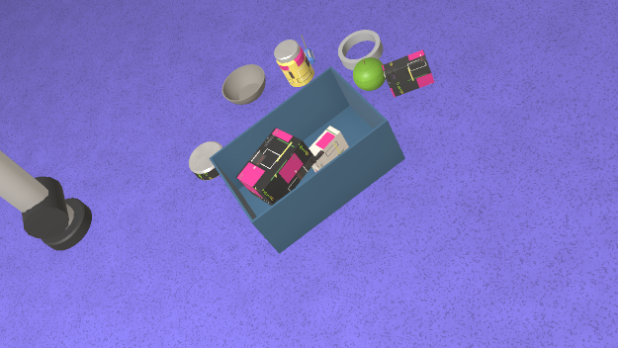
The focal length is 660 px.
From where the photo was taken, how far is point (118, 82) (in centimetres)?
175.8

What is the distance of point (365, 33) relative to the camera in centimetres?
146.2

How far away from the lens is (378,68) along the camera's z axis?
1.347 meters

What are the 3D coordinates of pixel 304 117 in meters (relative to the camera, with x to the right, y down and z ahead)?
(-0.010, -0.115, 1.345)

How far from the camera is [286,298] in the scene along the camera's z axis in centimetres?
119.2

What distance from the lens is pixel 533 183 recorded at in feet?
3.725

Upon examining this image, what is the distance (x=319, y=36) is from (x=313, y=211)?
0.509m

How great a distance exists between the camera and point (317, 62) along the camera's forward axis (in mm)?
1503

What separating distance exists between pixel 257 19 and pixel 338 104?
0.438m

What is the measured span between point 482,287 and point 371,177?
29.7 centimetres

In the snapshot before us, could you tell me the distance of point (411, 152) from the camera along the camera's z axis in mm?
1266

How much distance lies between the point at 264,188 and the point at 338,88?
0.298 meters

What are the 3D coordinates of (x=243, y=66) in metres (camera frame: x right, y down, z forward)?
(-0.151, -0.248, 1.530)

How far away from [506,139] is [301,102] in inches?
15.59

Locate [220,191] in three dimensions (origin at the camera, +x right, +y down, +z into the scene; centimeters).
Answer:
(-18.7, 3.6, 139.8)

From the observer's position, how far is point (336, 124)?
1375 mm

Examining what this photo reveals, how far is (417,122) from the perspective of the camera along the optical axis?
1.301m

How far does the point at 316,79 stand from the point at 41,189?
0.633 metres
